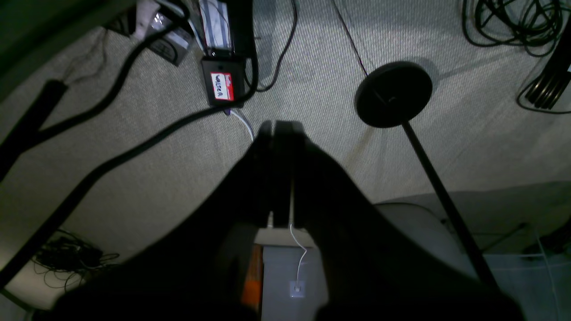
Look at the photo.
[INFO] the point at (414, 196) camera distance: 45 in
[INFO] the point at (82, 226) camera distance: 51 in
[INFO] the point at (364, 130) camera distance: 34 in
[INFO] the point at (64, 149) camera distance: 35 in
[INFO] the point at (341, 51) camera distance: 26 in
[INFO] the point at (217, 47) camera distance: 21 in
